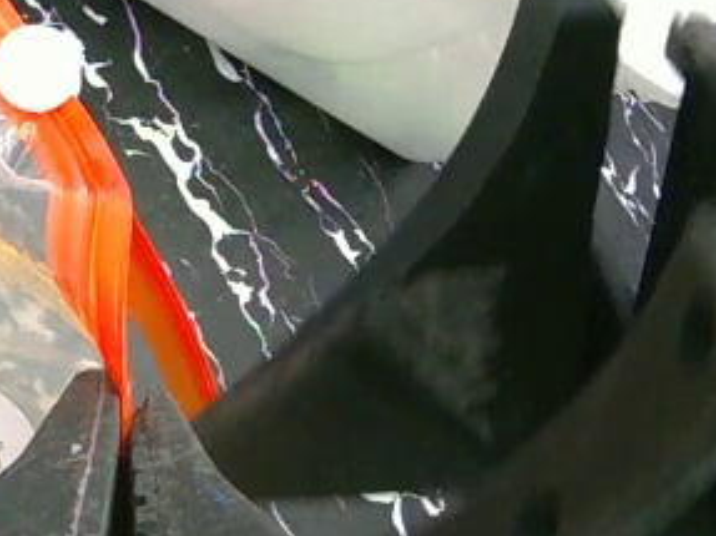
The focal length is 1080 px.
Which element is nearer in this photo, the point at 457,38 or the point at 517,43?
the point at 517,43

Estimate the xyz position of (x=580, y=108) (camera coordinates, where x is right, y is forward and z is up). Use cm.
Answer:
(3.3, 17.7, 2.5)

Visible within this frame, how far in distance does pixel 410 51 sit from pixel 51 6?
147mm

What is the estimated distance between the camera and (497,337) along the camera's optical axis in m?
0.199

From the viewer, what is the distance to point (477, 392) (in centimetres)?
20.6

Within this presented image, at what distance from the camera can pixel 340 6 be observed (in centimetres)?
42.4

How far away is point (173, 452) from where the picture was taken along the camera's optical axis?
11.3 centimetres

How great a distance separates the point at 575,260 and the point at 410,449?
0.159 ft

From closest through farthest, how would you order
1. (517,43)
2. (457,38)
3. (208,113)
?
(517,43) < (457,38) < (208,113)

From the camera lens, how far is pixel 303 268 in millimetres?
477

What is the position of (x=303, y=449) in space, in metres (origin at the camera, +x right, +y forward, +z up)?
(-0.011, 0.208, -0.035)

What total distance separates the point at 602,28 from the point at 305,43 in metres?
0.291

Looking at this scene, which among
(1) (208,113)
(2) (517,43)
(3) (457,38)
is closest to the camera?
(2) (517,43)

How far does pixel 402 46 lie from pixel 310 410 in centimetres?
26.5

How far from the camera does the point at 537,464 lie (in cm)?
14.3

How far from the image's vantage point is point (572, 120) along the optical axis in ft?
0.583

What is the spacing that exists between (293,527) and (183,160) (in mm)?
157

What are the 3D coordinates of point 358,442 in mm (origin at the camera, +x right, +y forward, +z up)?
(-1, 208, -33)

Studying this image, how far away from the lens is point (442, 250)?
7.36 inches

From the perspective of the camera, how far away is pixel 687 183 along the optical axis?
158 mm

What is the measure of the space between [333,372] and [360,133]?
33.1 centimetres

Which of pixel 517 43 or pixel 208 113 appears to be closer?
pixel 517 43
